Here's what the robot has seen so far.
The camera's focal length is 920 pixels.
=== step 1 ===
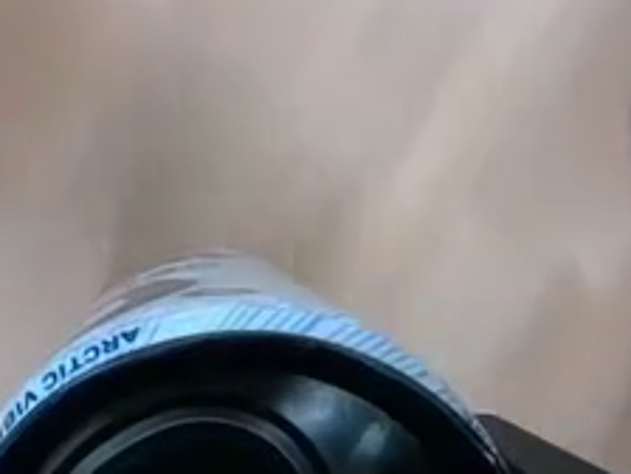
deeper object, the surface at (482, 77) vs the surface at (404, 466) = The surface at (482, 77).
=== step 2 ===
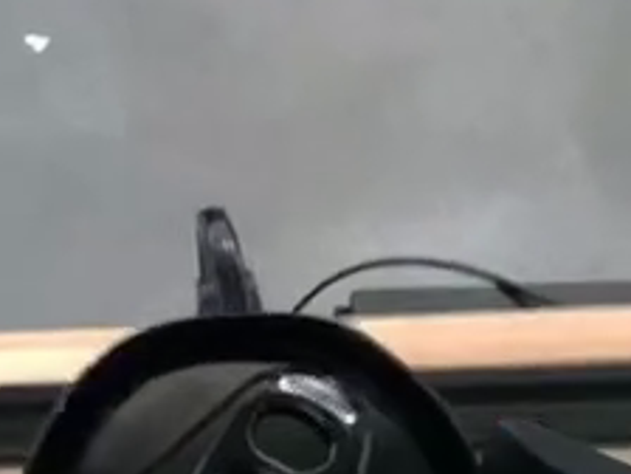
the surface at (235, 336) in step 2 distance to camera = 11.3 cm.
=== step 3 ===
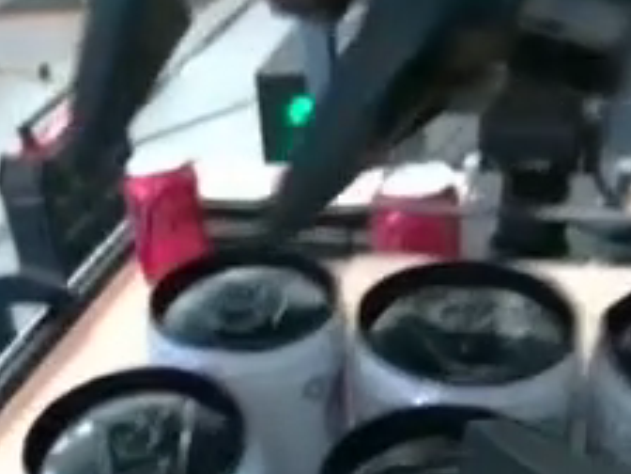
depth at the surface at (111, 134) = 23.8 cm.
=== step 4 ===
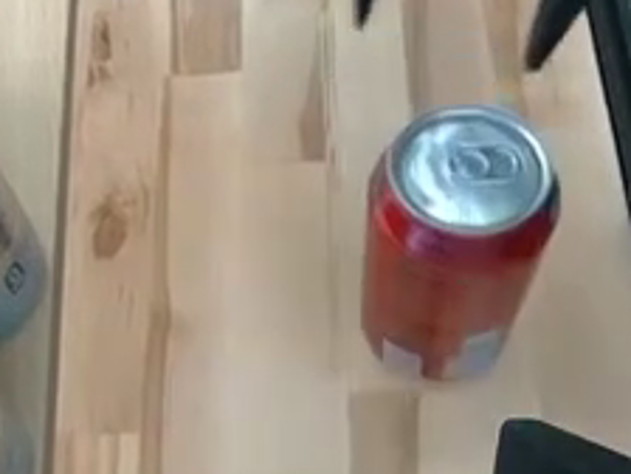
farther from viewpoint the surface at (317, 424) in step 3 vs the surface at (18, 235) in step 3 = The surface at (18, 235) in step 3.
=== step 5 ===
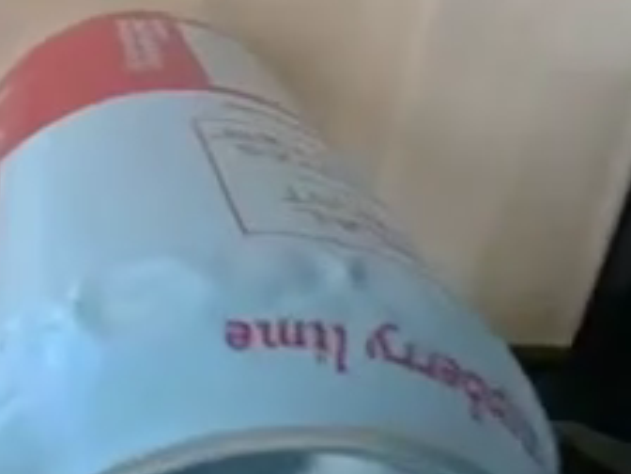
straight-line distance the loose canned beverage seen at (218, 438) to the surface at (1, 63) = 11.6 cm.
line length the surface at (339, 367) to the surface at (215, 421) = 1.2 cm.
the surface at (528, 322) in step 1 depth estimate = 24.0 cm.
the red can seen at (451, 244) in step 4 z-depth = 31.5 cm.
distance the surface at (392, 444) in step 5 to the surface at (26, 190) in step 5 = 5.1 cm.
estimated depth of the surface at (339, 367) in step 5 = 7.4 cm.
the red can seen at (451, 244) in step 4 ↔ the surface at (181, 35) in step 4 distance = 27.3 cm.
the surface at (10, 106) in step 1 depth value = 21.8 cm.
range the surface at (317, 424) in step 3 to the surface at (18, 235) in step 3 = 233.0 cm.
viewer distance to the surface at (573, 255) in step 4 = 45.3 cm.
